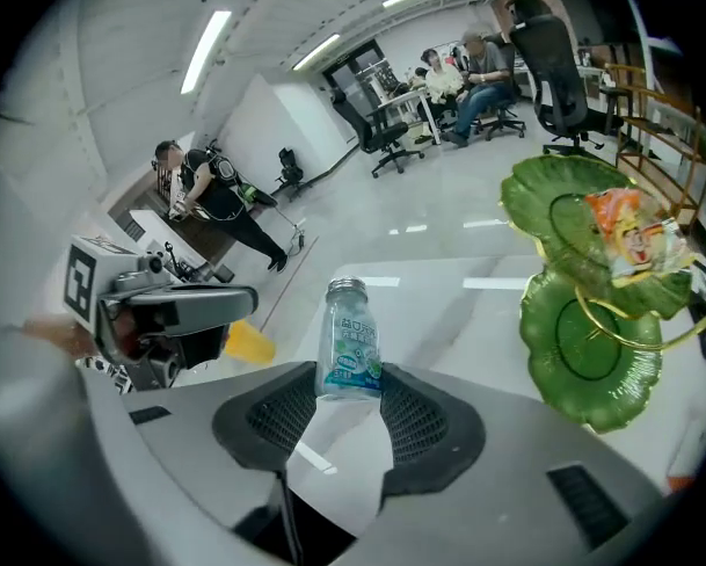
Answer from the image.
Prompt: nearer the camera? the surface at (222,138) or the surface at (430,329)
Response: the surface at (430,329)

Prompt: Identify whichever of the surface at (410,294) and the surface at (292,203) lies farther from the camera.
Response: the surface at (292,203)

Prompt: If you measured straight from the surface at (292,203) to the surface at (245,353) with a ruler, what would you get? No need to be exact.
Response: 336 centimetres

